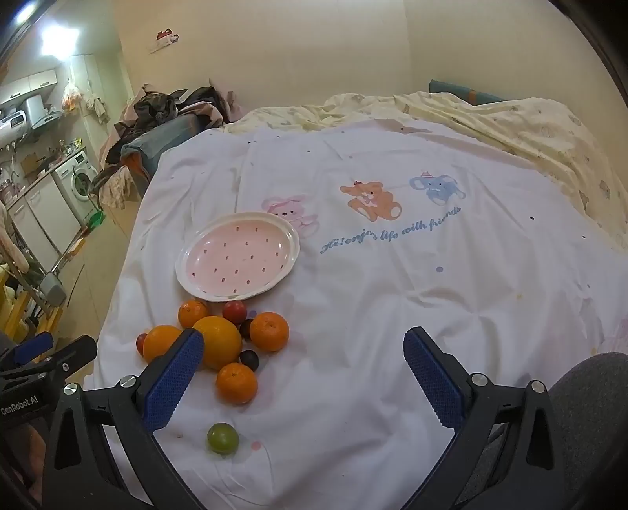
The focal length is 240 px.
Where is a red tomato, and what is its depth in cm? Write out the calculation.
Pixel: (234, 310)
Edges: (222, 312), (247, 312)
Apparent size = 247 - 222 = 25 px
Physical size ≈ 3.0 cm
Depth = focal length * physical size / apparent size = 240 * 3.0 / 25 = 28.8 cm
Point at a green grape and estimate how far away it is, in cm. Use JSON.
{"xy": [223, 439], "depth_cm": 16.5}
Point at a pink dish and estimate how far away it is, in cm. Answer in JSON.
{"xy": [245, 252], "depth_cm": 39.6}
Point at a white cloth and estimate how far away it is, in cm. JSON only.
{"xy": [347, 298], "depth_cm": 28.9}
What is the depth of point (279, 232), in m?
0.405
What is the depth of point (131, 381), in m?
0.062
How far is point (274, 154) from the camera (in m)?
0.645
